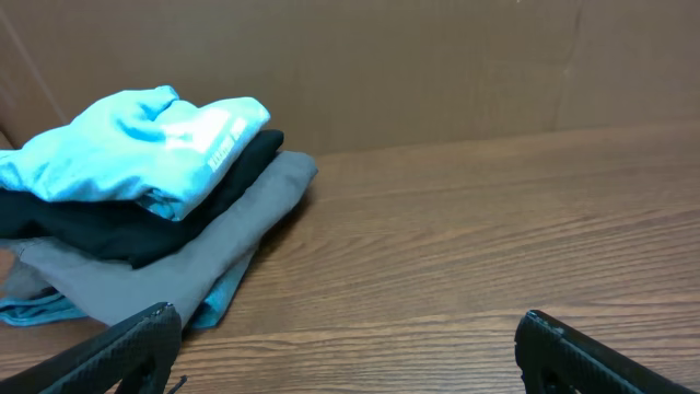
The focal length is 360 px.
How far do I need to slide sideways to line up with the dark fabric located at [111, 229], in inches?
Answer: 7.9 inches left
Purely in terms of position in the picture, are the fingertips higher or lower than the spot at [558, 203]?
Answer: lower
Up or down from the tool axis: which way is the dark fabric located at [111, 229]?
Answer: down
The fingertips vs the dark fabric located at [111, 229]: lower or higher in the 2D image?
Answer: lower
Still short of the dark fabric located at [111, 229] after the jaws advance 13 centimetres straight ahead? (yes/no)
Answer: yes
